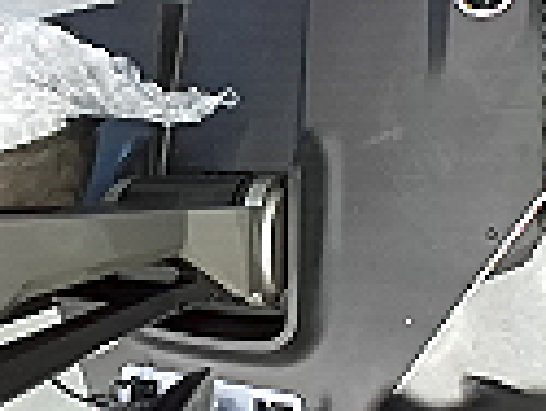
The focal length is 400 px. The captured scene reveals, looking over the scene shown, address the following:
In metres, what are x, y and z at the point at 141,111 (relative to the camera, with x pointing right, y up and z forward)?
(-0.115, 0.082, 0.349)

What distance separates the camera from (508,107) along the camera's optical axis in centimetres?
34.4

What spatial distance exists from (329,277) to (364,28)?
10.01 inches

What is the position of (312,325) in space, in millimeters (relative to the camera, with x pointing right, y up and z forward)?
(38, -116, 379)

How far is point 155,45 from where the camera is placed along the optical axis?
0.49 m

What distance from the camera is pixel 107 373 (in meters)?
0.49

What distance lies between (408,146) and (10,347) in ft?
1.10

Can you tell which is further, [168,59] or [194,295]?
[168,59]

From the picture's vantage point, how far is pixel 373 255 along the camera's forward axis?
0.37 m

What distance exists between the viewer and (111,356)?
1.589 feet

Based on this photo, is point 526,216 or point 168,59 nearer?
point 526,216

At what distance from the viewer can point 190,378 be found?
0.11 meters

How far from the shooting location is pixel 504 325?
24.47 inches

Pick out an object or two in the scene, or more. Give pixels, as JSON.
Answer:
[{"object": "brown bag", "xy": [6, 168]}]

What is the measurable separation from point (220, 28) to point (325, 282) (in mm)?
340

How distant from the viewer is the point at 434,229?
14.09 inches

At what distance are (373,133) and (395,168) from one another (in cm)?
4.1

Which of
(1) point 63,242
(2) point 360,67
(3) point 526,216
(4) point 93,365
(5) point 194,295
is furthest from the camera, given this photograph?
(4) point 93,365
